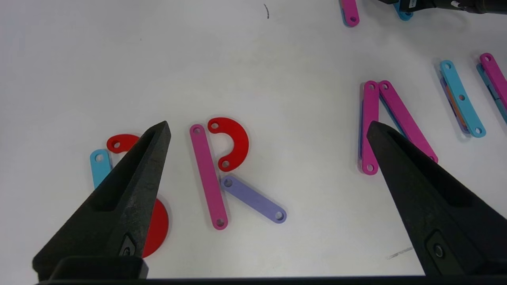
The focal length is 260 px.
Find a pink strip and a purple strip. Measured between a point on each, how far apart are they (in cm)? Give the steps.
Pink strip: pixel (208, 176), depth ≈ 30.4 cm
Purple strip: pixel (253, 198), depth ≈ 30.1 cm
Difference across the image ≈ 6.0 cm
Depth difference = 30.4 - 30.1 = 0.3 cm
Total distance = √(difference across the image² + depth difference²) = √(6.0² + 0.3²) = 6.0 cm
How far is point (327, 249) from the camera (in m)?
0.297
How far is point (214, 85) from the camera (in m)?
0.343
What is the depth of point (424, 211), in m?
0.082
